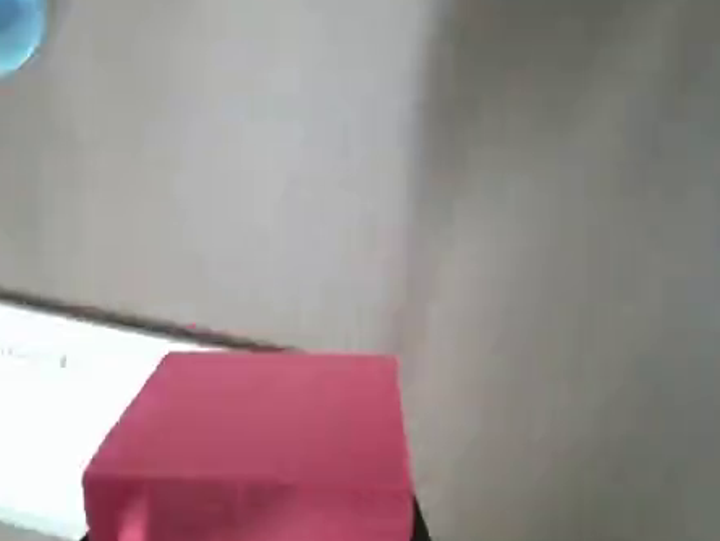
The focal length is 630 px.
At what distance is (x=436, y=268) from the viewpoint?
0.352 meters

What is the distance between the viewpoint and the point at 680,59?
0.294 meters

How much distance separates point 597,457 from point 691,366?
8.0cm

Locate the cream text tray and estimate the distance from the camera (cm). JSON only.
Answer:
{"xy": [26, 410], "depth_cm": 44.2}

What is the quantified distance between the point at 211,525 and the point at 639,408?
32.8cm

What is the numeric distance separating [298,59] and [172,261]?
14.1cm

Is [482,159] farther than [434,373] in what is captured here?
No

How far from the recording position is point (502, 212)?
33.4 cm

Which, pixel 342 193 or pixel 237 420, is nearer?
pixel 237 420

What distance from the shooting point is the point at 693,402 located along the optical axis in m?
0.367

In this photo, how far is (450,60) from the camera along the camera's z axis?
0.306 metres

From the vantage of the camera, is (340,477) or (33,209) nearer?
(340,477)

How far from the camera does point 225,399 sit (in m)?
0.135

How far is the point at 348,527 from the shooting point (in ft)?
0.356

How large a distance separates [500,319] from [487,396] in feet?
0.174

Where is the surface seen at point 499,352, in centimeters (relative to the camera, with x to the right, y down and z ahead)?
(8.0, 4.8, 37.0)

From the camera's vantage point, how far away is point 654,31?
291 millimetres

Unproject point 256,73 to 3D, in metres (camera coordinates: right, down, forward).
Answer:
(-0.053, -0.099, 0.319)
